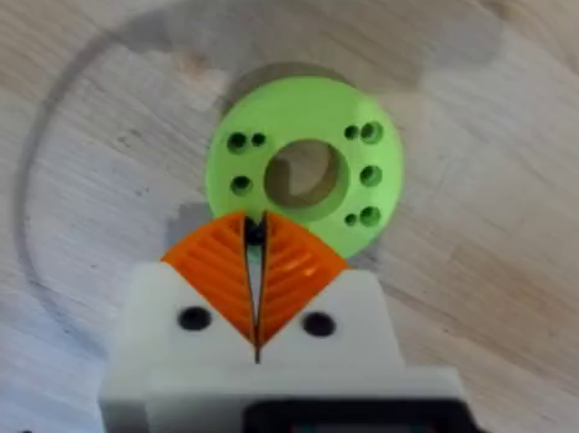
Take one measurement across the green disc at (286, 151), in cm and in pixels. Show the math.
Real size ≈ 9.0 cm
Edge pixels: (217, 129), (400, 188)
Size in pixels = sqrt((400 - 217)^2 + (188 - 129)^2) = 192 px
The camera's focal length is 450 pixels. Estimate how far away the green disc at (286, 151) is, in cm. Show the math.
Depth = focal length * real size / size in pixels = 450 * 9.0 / 192 = 21.1 cm
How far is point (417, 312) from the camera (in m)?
0.246
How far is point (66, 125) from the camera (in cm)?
20.4
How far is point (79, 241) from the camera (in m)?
0.222
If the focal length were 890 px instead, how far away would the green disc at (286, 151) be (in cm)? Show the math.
Depth = focal length * real size / size in pixels = 890 * 9.0 / 192 = 41.7 cm
